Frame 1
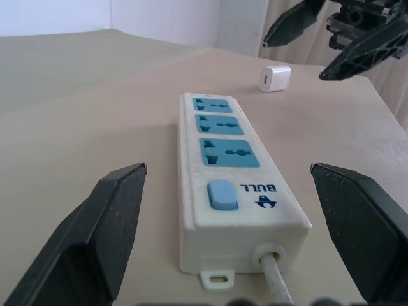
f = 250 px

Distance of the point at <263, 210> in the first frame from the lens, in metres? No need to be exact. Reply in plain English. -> Judging by eye, the point at <263, 210> in the first frame is 0.12 m from the camera.
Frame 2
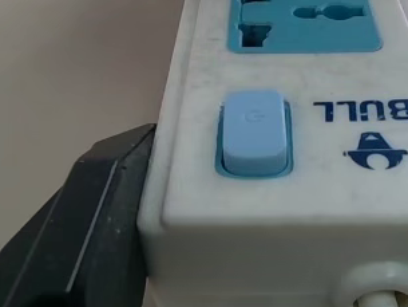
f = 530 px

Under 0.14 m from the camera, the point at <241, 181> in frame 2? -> Yes
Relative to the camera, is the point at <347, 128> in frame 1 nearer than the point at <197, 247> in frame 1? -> No
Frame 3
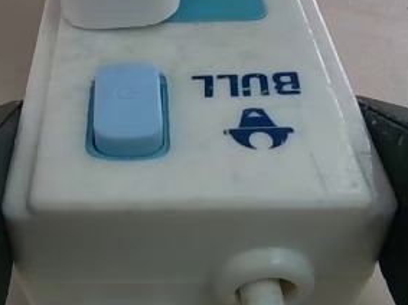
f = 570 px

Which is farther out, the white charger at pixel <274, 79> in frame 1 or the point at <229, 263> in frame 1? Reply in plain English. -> Of the white charger at pixel <274, 79> in frame 1 and the point at <229, 263> in frame 1, the one farther from the camera is the white charger at pixel <274, 79> in frame 1.
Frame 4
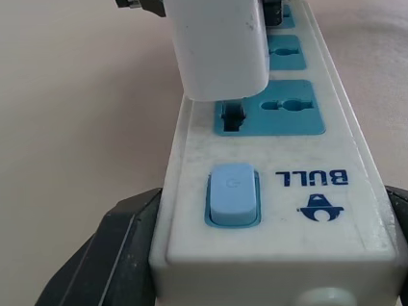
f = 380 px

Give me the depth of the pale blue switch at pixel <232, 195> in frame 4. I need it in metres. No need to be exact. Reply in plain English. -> The distance between the lens and the pale blue switch at pixel <232, 195> in frame 4 is 0.09 m.
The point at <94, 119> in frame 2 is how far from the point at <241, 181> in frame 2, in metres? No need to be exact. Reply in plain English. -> The point at <241, 181> in frame 2 and the point at <94, 119> in frame 2 are 0.08 m apart.
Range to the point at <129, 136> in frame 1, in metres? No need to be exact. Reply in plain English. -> From where the picture was taken, the point at <129, 136> in frame 1 is about 0.23 m away.
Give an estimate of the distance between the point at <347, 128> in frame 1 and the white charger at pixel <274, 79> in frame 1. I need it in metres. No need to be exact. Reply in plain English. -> The distance from the point at <347, 128> in frame 1 to the white charger at pixel <274, 79> in frame 1 is 0.14 m.
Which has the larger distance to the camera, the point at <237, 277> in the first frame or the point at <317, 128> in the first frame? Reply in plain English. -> Of the point at <237, 277> in the first frame and the point at <317, 128> in the first frame, the more distant from the viewpoint is the point at <317, 128> in the first frame.
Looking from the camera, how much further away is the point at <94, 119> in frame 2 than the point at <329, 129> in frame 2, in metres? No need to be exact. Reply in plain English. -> With the point at <329, 129> in frame 2 set to zero depth, the point at <94, 119> in frame 2 sits at 0.06 m.
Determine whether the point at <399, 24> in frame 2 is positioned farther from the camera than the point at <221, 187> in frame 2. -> Yes
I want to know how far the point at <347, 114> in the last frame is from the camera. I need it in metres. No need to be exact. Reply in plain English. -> The distance from the camera to the point at <347, 114> in the last frame is 0.12 m.
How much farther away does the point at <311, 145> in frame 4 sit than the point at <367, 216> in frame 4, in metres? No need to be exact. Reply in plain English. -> Along the optical axis, the point at <311, 145> in frame 4 is offset behind the point at <367, 216> in frame 4 by 0.02 m.
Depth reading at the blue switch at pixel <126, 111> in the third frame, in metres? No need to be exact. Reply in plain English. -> The blue switch at pixel <126, 111> in the third frame is at a depth of 0.09 m.
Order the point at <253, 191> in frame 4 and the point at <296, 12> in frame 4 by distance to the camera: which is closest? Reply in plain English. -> When the point at <253, 191> in frame 4 and the point at <296, 12> in frame 4 are compared by distance to the camera, the closer is the point at <253, 191> in frame 4.
